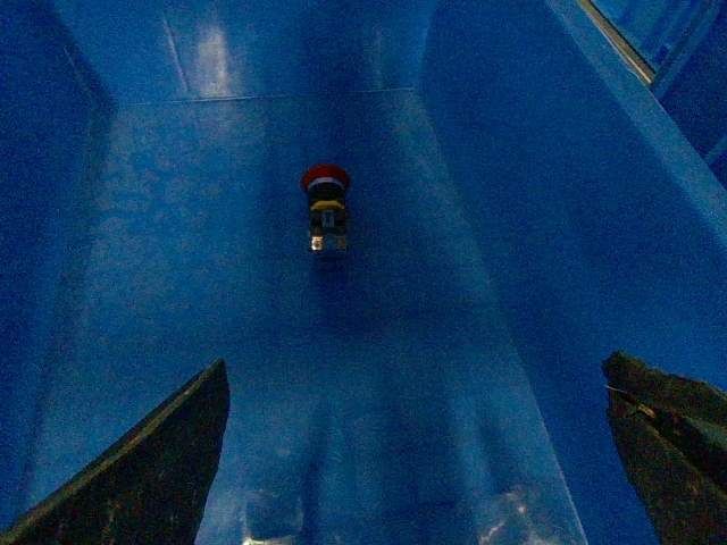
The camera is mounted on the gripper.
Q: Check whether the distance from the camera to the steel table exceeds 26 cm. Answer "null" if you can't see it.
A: null
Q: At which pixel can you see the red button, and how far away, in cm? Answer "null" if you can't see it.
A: [326, 209], 32.9 cm
